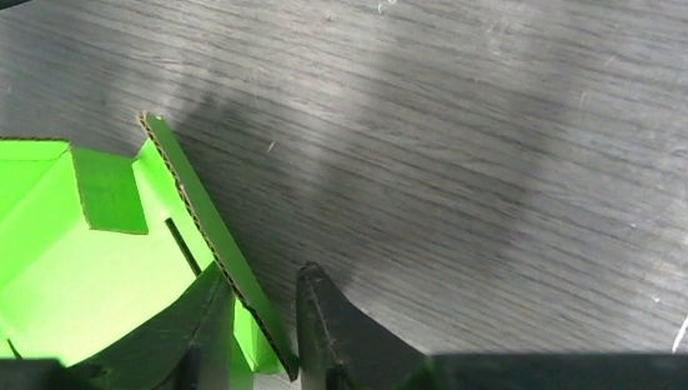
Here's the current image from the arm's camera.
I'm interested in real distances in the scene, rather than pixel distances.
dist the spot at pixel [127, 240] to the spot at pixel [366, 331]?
About 4.0 inches

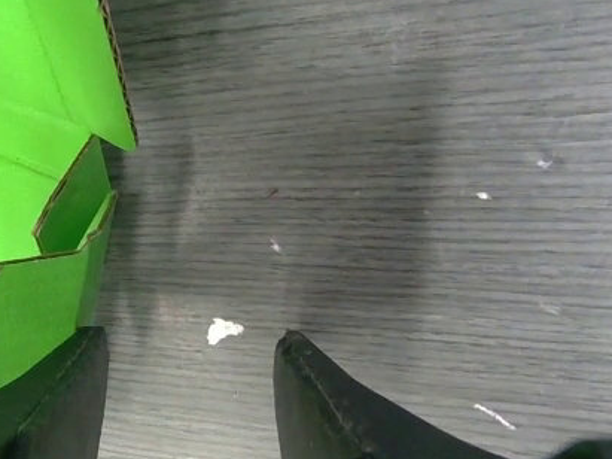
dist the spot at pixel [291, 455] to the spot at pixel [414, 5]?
About 3.4 inches

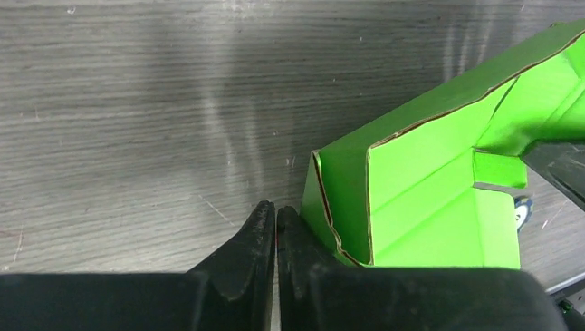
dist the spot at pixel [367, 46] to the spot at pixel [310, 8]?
About 1.4 inches

